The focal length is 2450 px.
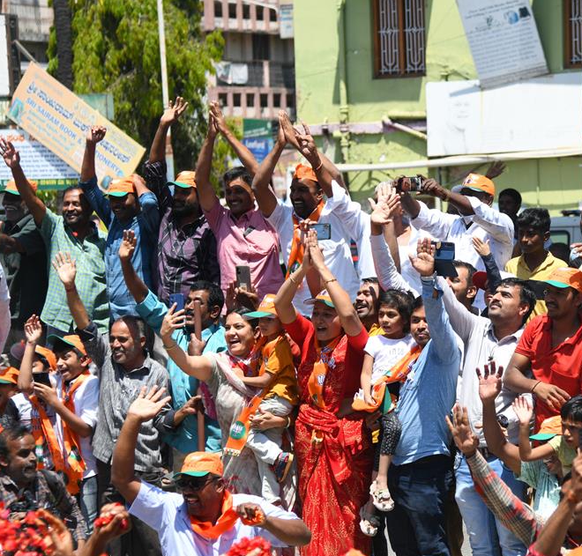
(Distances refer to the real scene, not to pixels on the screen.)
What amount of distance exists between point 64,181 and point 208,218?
18209mm

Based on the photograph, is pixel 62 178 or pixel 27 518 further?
pixel 62 178

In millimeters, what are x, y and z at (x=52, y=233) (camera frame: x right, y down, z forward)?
(-1680, -310, 17221)

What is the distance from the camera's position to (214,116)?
16.4 metres

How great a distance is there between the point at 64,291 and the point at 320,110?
97.9 feet

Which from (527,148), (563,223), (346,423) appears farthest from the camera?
(527,148)

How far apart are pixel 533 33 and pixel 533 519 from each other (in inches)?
1282

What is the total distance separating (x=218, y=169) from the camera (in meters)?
51.0

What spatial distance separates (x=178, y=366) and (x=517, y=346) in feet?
7.55

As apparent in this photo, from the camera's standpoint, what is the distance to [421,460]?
42.8 feet

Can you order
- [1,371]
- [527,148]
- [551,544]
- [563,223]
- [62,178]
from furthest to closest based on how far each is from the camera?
[527,148] > [62,178] > [563,223] > [1,371] > [551,544]

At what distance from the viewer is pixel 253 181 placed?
1625 cm

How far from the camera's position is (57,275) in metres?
16.5

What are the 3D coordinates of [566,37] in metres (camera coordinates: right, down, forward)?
(4.81, -4.21, 42.75)

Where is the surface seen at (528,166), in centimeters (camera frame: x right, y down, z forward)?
(425, -201, 4380)

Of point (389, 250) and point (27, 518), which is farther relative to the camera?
point (389, 250)

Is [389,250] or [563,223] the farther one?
[563,223]

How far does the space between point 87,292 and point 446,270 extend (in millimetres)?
4672

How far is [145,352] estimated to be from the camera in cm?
1466

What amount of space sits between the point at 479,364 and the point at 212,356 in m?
1.60

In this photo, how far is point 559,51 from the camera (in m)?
42.7

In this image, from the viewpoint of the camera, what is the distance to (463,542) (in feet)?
48.7

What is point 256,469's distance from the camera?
13.6 metres
